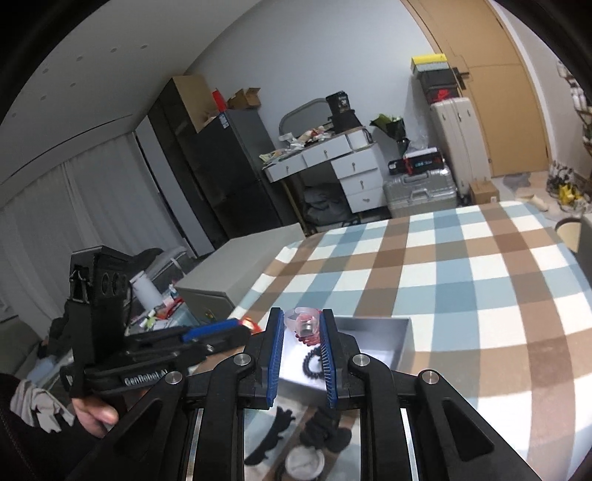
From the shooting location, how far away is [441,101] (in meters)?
1.00

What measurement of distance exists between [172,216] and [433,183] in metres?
3.22

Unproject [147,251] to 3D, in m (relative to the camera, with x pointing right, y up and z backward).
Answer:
(-1.636, 0.057, -2.005)

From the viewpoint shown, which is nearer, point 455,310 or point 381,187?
point 455,310

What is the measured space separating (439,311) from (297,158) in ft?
5.61

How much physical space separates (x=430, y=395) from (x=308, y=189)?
2.19 metres

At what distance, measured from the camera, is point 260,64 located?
5.601 ft

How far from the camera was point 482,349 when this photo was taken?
0.18 metres

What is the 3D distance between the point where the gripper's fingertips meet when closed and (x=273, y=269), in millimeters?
486

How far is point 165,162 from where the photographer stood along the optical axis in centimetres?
245.0

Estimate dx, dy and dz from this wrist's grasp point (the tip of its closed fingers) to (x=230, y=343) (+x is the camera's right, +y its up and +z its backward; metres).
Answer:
(-0.058, -0.033, -0.037)

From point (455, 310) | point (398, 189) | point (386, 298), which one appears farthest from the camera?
point (398, 189)

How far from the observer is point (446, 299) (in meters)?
0.28

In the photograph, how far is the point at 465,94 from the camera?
1149 millimetres

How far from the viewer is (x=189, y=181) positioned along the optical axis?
2.47 metres

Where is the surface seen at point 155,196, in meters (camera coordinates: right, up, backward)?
(-2.193, 0.896, -2.808)

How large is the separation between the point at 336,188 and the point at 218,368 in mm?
2051

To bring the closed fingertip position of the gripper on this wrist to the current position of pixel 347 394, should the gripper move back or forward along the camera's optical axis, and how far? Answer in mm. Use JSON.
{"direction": "back", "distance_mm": 66}

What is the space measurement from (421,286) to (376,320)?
14.2cm

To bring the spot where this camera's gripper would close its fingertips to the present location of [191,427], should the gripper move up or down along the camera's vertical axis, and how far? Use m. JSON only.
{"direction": "down", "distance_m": 0.021}

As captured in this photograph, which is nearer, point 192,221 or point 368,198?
point 368,198

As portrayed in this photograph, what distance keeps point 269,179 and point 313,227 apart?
0.61m

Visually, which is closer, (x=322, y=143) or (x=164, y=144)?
(x=322, y=143)

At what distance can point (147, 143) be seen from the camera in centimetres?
237.4

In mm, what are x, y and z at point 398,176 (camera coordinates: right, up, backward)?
(613, 511, -1303)

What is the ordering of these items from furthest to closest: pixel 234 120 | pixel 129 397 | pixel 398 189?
pixel 234 120 → pixel 398 189 → pixel 129 397

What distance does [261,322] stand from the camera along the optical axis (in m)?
0.43
